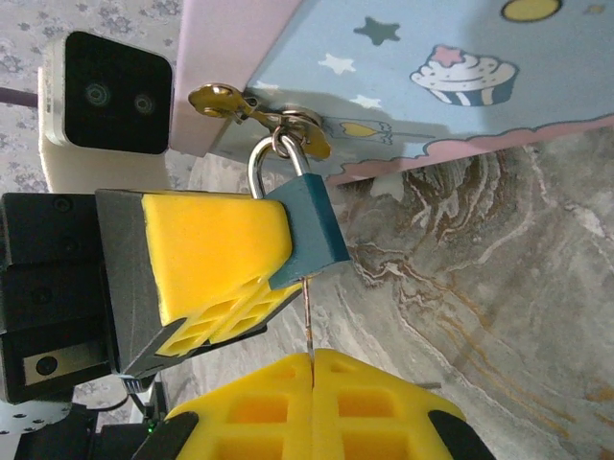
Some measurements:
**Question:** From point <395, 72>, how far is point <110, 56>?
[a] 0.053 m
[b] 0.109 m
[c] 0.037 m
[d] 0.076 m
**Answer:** b

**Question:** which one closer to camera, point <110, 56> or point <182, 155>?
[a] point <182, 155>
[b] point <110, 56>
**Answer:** b

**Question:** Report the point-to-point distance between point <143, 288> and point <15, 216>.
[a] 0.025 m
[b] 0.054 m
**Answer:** b

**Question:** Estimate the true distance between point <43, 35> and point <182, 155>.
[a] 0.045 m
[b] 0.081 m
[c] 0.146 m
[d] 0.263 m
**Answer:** d

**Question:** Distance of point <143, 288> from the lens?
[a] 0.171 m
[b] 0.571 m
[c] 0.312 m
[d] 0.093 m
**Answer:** d

